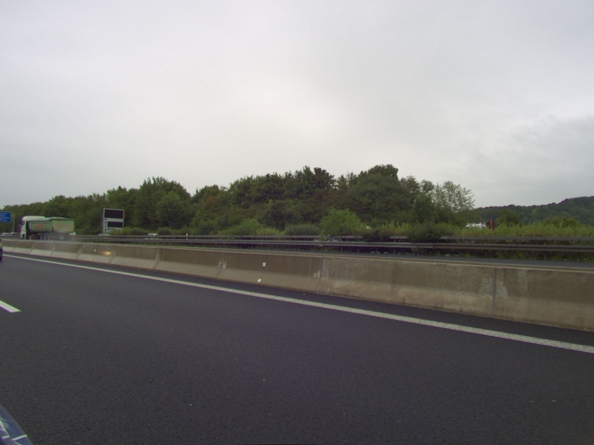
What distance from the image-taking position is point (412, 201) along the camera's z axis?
55.8 meters

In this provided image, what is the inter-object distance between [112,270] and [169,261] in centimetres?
273

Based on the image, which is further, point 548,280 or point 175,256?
point 175,256

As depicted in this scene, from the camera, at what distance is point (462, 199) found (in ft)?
211

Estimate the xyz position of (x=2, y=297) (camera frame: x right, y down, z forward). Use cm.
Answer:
(-647, 161, 791)

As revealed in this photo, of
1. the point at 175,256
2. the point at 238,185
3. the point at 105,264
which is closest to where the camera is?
the point at 175,256

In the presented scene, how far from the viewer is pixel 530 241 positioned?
21.2 metres

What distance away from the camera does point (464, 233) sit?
2164cm

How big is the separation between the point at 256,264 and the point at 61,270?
8699mm

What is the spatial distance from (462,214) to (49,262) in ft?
190

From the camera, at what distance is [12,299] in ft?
25.5

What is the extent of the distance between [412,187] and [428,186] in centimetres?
227

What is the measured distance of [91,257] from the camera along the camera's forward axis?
16240 mm

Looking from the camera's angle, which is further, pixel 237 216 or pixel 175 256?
pixel 237 216

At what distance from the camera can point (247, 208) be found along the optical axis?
72399 mm

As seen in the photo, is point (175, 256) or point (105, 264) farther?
point (105, 264)

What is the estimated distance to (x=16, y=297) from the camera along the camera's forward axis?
7971 millimetres

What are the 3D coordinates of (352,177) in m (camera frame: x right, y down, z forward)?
(9.75, -7.76, 65.14)

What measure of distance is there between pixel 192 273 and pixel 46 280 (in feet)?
13.7

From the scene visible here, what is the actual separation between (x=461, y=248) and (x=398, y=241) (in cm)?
429

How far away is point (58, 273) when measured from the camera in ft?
40.4

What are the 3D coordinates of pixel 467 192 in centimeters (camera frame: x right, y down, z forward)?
(2823, -481, 6234)

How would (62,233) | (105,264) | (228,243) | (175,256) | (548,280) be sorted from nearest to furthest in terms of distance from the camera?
(548,280) < (175,256) < (105,264) < (228,243) < (62,233)
